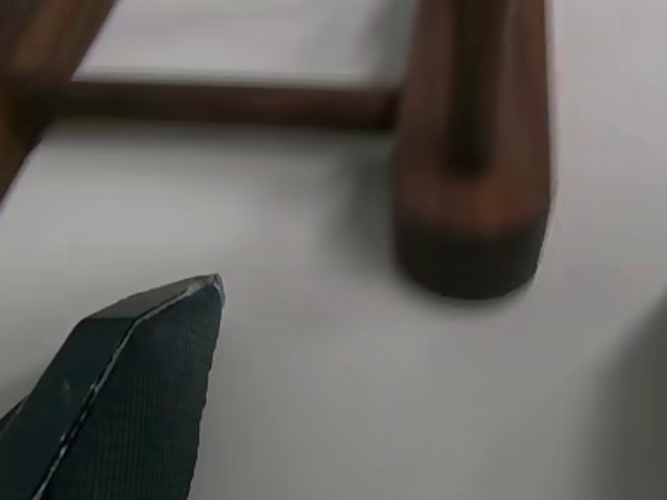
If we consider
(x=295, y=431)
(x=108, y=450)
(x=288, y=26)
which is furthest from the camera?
(x=288, y=26)

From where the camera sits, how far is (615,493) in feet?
0.289

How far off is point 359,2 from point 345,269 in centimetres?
7.0

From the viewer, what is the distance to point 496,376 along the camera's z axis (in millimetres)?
99

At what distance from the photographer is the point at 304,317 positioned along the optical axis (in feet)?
0.349

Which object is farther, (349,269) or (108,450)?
(349,269)

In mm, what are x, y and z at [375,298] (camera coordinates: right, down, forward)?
(7, 8, 107)

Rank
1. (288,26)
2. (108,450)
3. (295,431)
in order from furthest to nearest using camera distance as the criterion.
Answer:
(288,26)
(295,431)
(108,450)

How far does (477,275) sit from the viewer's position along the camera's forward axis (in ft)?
0.334

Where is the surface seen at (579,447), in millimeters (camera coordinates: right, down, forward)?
(34, 27, 92)

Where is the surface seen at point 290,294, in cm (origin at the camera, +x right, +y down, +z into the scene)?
(-0.7, 0.7, 10.9)

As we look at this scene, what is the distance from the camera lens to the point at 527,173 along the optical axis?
10.0 cm

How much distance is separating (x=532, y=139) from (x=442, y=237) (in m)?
0.022

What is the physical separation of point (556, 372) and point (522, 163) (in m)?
0.032

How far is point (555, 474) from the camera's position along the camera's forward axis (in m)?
0.090

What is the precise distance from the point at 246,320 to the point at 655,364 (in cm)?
6.2

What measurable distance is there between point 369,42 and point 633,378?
85 mm

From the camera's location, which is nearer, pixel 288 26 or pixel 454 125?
pixel 454 125

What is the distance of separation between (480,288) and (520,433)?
2.2cm

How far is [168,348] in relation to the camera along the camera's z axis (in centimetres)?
8.4

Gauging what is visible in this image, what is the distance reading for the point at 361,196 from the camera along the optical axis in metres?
0.118

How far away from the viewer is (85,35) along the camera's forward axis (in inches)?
6.03
